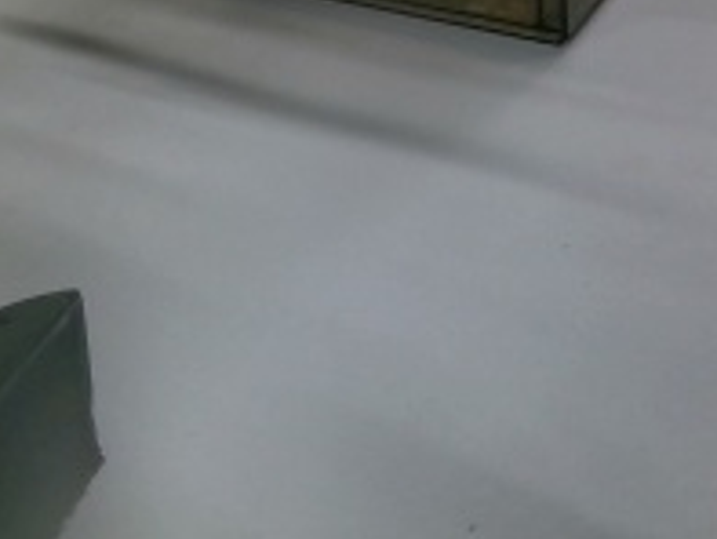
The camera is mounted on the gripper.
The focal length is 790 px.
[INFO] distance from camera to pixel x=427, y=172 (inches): 8.0
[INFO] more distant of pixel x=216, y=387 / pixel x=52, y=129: pixel x=52, y=129
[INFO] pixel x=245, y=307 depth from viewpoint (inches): 7.4
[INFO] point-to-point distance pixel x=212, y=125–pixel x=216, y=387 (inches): 3.7
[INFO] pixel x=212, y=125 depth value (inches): 9.4
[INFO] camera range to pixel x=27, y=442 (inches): 3.0
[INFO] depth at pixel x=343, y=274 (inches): 7.4
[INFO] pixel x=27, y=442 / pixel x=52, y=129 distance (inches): 7.9
